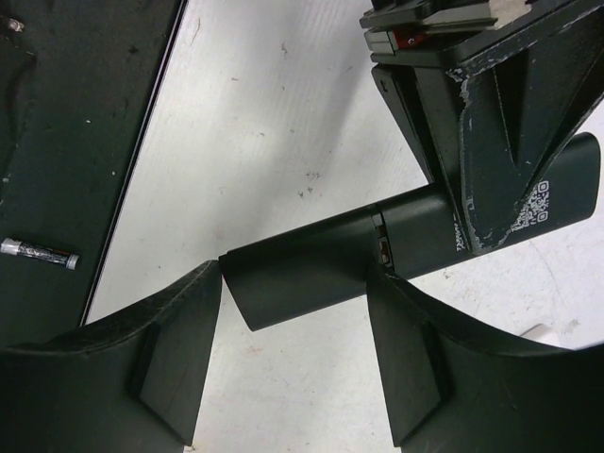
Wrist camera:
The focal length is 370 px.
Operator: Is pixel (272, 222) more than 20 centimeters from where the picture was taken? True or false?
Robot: true
